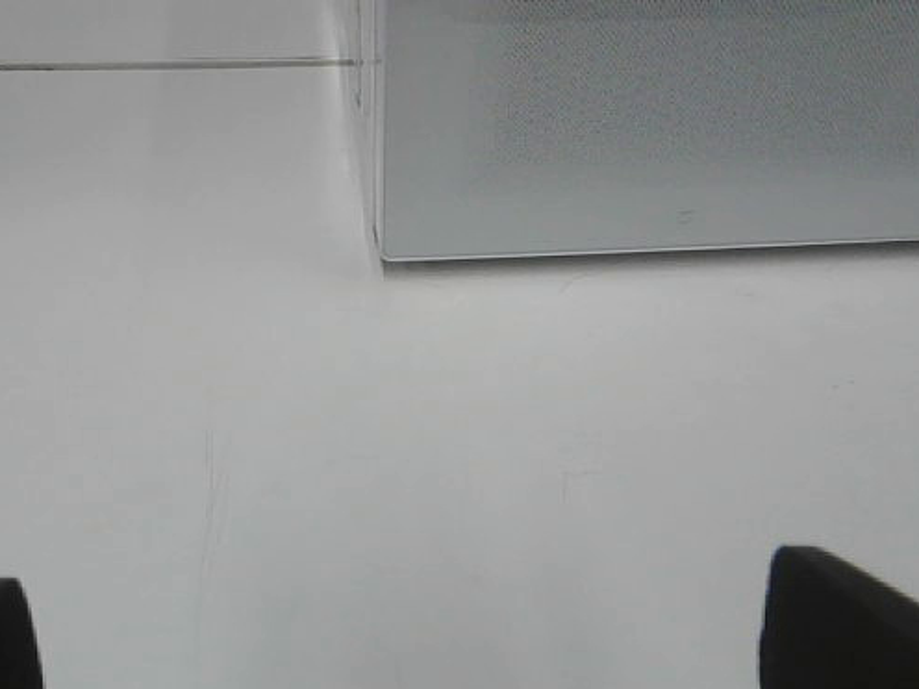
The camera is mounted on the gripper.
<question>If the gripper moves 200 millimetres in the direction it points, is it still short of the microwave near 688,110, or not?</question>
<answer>Yes.</answer>
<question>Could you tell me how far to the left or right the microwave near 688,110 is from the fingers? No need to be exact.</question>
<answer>15 centimetres right.</answer>
